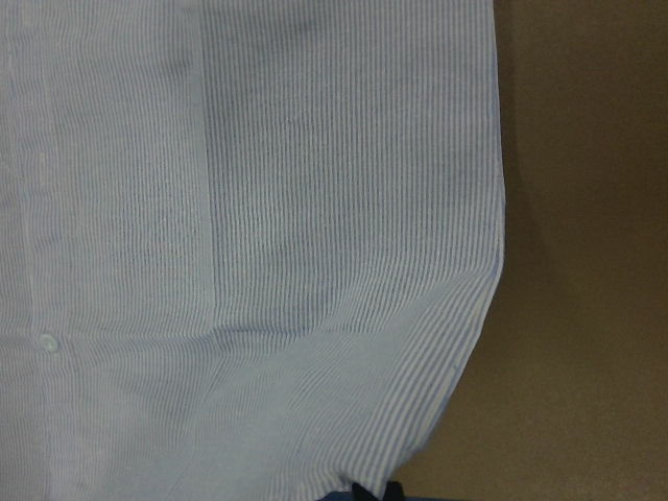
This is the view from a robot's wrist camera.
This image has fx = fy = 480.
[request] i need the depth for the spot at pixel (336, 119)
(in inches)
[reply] Approx. 9.8 inches
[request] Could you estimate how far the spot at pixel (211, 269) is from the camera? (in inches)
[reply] Approx. 10.7 inches
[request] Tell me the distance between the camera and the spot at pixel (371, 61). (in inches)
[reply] Approx. 9.5 inches
